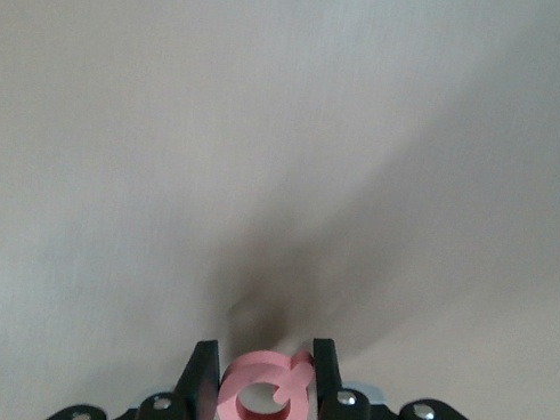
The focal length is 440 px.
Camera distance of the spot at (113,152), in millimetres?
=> around 162 millimetres
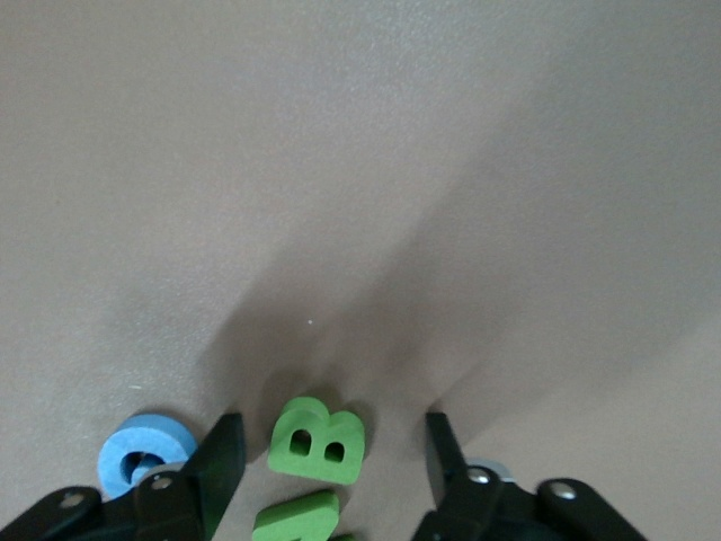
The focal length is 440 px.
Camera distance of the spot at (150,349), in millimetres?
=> around 147 millimetres
